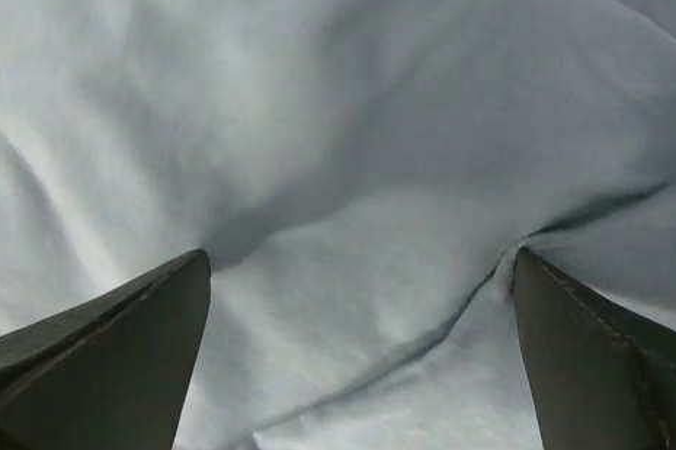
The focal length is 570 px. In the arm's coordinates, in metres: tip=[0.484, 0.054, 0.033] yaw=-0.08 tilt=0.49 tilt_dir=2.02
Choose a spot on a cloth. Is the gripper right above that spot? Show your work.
Cloth: pixel (359, 73)
Going straight down, the gripper lands at: (368, 248)
Offset right in the image ≈ -0.004 m
Offset up in the image ≈ 0.047 m
Image right, in the arm's axes = (cos(yaw), sin(yaw)) = (cos(-0.08), sin(-0.08)) = (0.997, -0.080)
Image up, in the arm's axes = (-sin(yaw), cos(yaw)) = (0.080, 0.997)
Move = offset right × image right + offset up × image up = -0.004 × (0.997, -0.080) + 0.047 × (0.080, 0.997) = (0.000, 0.047) m
Target = tip + move = (0.484, 0.054) + (0.000, 0.047) = (0.484, 0.101) m
Distance to move = √(0.000² + 0.047²) = 0.047 m
Lined up (within 0.02 m)? 0.047 ≥ 0.02, so no
